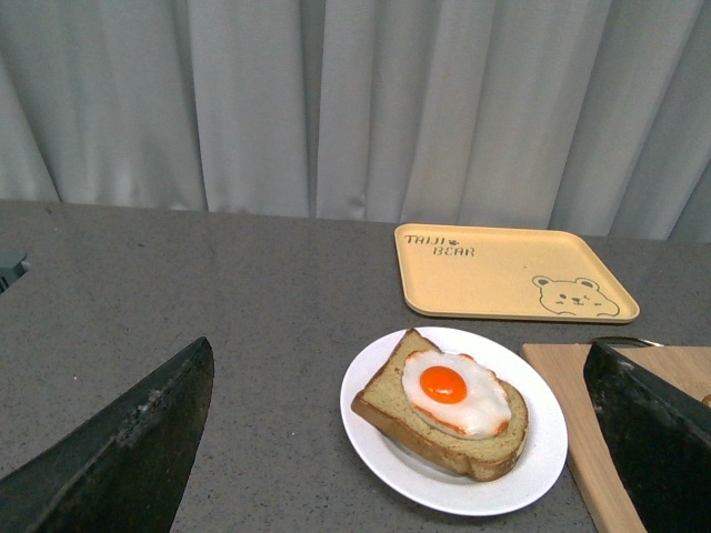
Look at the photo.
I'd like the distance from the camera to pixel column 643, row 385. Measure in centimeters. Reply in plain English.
Seen from the camera, pixel column 643, row 385 lies at a depth of 8.1 centimeters.
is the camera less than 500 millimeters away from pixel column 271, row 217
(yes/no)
no
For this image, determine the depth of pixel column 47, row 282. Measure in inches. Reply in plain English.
The z-distance from the camera to pixel column 47, row 282 is 22.3 inches.
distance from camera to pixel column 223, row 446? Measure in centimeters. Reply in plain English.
Pixel column 223, row 446 sits 37.9 centimeters from the camera.
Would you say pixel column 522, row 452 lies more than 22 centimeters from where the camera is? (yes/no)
yes
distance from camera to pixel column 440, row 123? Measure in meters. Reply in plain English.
Pixel column 440, row 123 is at a depth of 0.649 meters.
